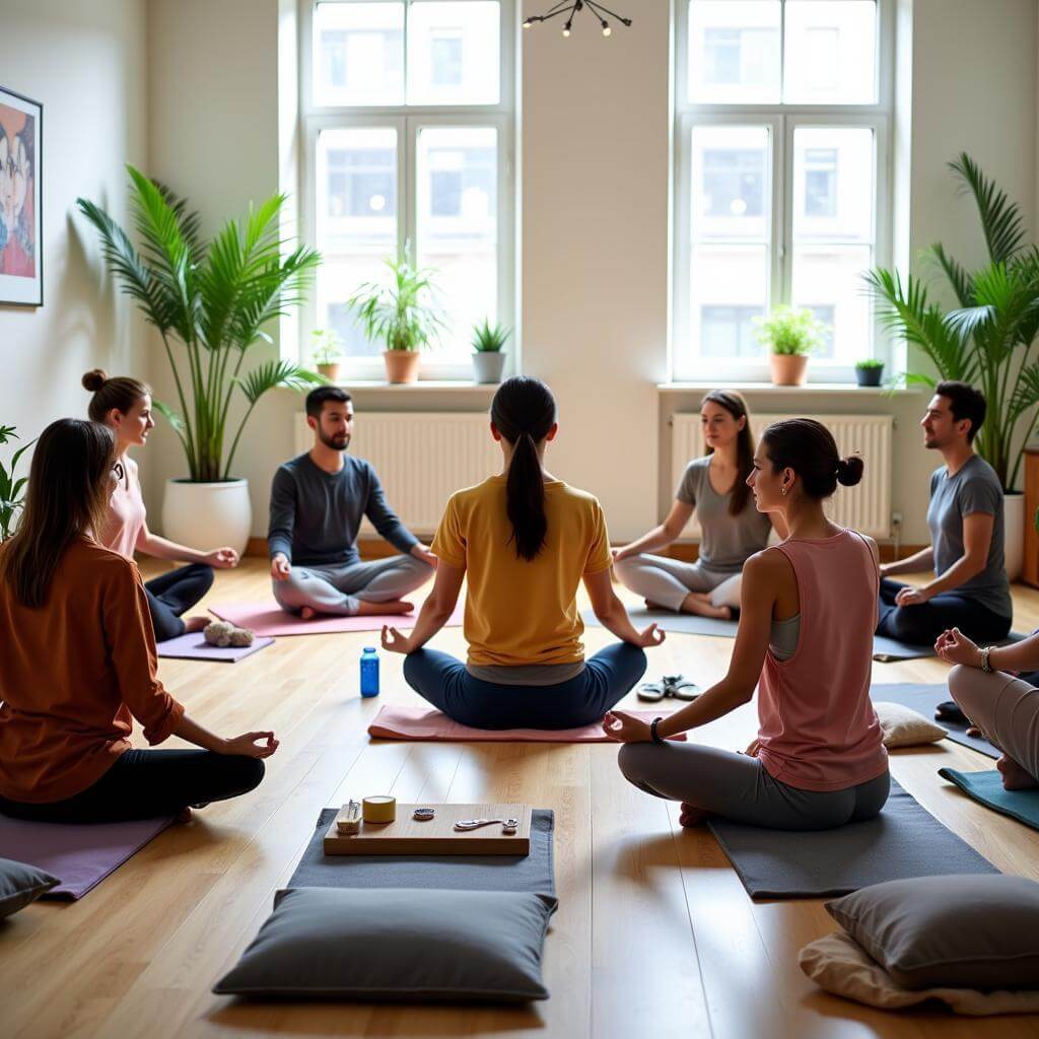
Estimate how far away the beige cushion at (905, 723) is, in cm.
357.8
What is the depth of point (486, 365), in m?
7.289
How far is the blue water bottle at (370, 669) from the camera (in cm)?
418.8
